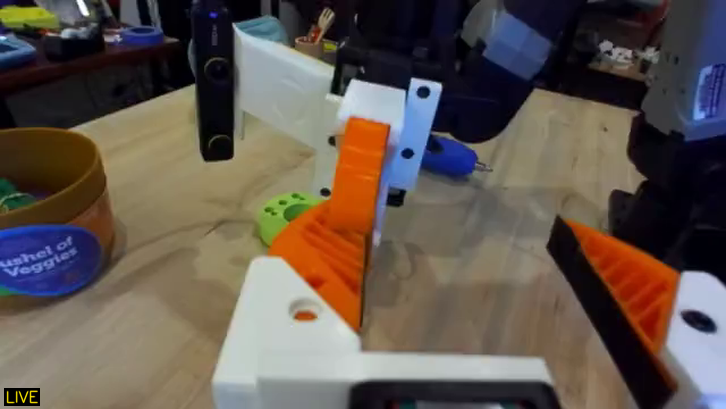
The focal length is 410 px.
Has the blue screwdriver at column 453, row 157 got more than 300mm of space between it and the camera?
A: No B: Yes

B

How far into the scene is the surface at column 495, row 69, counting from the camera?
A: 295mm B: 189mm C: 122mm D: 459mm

A

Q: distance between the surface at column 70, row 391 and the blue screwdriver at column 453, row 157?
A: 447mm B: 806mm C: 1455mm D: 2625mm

A

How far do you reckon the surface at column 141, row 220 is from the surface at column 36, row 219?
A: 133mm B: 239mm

A

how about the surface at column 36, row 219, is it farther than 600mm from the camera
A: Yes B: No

B

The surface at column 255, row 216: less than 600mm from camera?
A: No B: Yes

B

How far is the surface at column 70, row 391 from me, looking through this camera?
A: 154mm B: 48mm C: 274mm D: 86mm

C

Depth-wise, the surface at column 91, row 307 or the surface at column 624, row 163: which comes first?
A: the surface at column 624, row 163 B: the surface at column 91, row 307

B

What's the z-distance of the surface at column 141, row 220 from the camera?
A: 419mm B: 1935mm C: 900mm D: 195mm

A

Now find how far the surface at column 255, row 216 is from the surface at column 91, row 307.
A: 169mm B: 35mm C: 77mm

A

